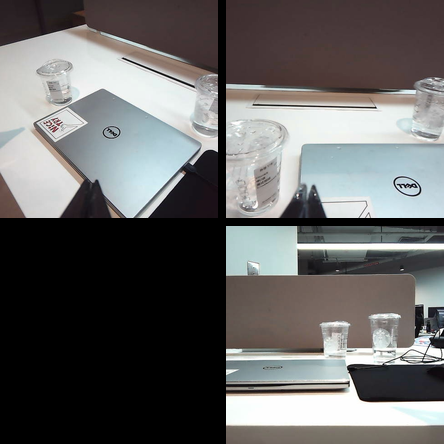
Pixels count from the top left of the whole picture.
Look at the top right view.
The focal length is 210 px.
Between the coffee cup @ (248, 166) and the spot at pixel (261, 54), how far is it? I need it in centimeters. 51.8
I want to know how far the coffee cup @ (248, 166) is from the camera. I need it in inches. 8.8
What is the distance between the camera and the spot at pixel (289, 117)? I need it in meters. 0.546
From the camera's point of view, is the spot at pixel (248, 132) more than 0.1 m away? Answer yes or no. Yes
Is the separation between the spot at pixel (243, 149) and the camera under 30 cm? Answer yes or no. Yes
